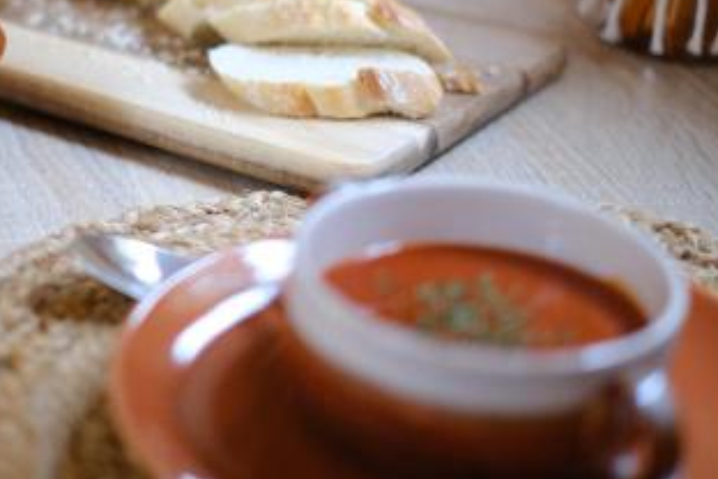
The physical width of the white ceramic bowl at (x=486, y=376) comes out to 12.0 cm.
